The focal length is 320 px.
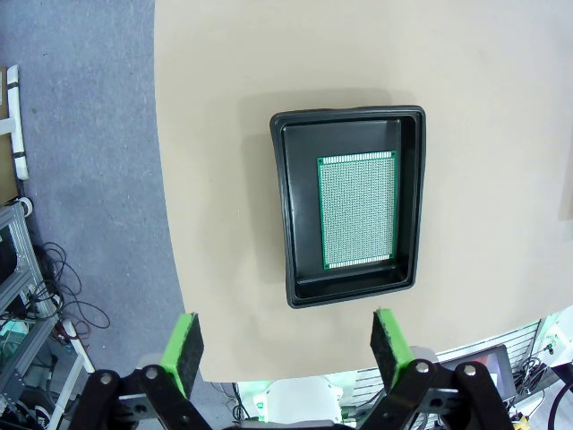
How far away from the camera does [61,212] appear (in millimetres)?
1128

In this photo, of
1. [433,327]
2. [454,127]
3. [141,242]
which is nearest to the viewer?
[454,127]

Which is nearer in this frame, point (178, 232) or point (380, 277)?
point (178, 232)

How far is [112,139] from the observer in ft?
3.430

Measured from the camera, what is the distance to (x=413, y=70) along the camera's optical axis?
272 mm

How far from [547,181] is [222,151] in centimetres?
42.1

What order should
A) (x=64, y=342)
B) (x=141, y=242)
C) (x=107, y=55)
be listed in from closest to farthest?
(x=107, y=55) < (x=141, y=242) < (x=64, y=342)

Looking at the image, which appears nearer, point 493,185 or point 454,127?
point 454,127

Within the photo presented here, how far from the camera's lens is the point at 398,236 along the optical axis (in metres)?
0.331

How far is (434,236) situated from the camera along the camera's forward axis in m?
0.345

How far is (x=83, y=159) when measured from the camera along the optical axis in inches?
41.67

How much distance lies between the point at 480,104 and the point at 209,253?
33.1 cm

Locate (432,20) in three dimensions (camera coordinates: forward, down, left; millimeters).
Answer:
(253, -197, -145)

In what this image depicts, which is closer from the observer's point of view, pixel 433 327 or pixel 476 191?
pixel 476 191

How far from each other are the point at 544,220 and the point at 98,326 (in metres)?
1.745

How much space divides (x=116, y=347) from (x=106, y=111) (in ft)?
3.816

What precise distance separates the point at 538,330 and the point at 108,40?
1.652m

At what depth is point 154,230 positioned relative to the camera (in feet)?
3.943

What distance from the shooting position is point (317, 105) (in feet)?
0.911

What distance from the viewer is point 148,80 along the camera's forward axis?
980mm

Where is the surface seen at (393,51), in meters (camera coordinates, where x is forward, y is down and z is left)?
(0.264, -0.158, -0.101)

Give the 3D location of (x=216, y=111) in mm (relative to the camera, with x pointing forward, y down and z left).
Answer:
(270, -95, 62)

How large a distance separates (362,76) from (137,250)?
1.203 m
